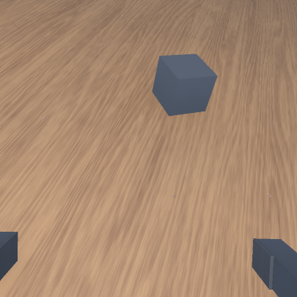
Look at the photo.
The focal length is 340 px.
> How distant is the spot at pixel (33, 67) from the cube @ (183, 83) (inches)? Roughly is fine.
That's roughly 4 inches.
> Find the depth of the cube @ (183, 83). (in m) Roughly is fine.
It's 0.19 metres away.
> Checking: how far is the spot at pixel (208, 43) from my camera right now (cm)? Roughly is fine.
It's roughly 30 centimetres from the lens.
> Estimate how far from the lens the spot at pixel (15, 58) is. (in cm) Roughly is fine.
The camera is 23 centimetres from the spot at pixel (15, 58).
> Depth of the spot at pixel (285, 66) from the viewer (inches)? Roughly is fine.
It's about 11 inches away.
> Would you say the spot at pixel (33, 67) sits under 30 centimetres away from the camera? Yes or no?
Yes.
